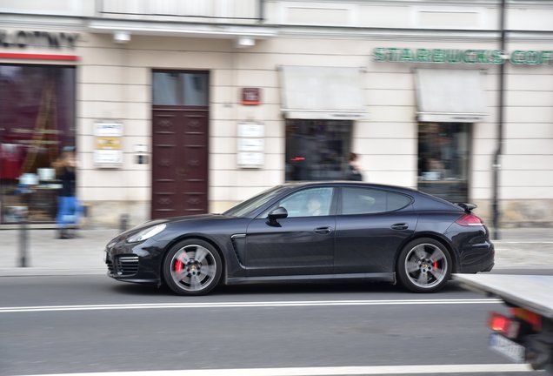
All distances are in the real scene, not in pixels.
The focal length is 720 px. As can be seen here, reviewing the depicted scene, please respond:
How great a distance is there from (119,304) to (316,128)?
897 centimetres

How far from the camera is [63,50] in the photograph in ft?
49.5

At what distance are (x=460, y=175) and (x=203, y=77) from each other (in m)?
6.35

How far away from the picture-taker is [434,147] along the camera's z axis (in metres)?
16.7

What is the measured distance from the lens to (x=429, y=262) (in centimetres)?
905

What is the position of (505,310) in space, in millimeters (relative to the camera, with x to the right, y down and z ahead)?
(2451, 1307, 7746)

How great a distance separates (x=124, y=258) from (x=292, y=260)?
198cm

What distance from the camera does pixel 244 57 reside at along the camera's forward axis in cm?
1579

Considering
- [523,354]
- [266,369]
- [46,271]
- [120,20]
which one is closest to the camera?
[523,354]

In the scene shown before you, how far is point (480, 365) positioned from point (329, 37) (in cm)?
1129

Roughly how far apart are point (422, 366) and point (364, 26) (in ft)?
38.1

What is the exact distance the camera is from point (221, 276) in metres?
8.62

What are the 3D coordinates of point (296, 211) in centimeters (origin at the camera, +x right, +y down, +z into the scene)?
(24, 29, 889)

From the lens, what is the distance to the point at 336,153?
16.4 metres

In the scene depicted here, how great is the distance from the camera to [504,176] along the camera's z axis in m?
16.7

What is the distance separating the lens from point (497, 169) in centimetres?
1567

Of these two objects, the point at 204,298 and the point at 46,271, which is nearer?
the point at 204,298

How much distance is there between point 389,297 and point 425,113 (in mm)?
7961

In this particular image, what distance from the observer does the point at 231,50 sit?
1577 centimetres

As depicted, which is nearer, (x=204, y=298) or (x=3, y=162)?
(x=204, y=298)

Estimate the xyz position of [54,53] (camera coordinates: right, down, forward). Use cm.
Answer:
(-462, -279, 1505)

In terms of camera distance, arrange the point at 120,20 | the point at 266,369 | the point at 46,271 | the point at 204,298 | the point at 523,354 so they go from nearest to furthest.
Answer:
the point at 523,354 < the point at 266,369 < the point at 204,298 < the point at 46,271 < the point at 120,20
